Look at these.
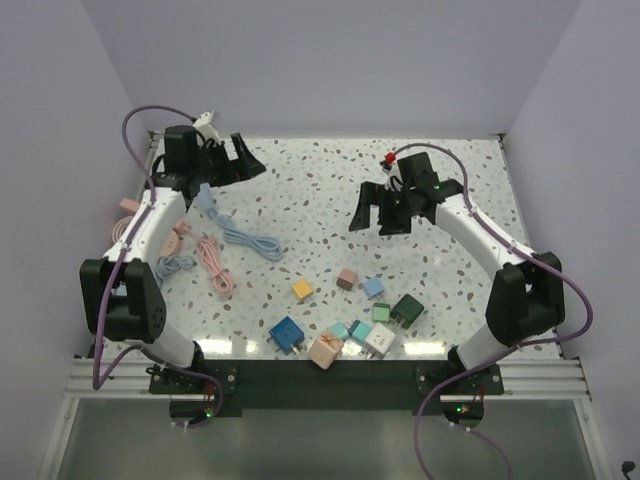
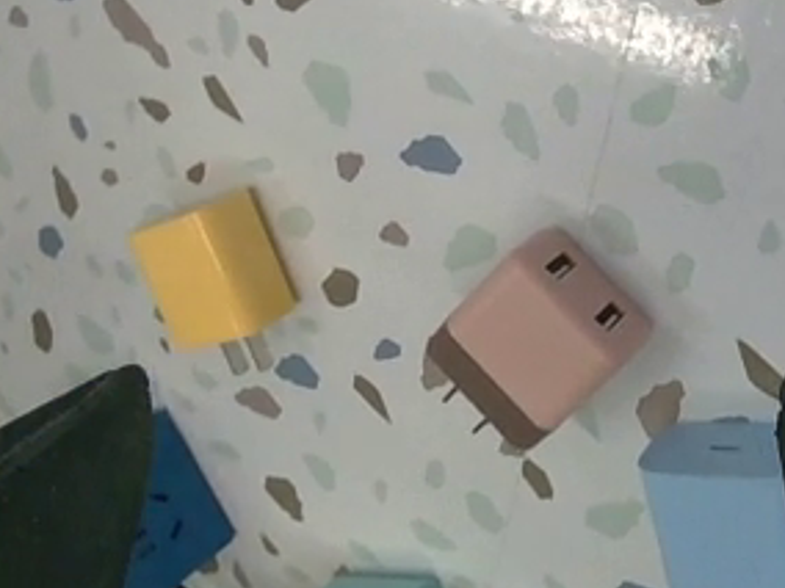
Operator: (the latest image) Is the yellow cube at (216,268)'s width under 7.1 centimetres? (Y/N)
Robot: Y.
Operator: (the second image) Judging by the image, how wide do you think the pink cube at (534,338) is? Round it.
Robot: Around 5 centimetres.
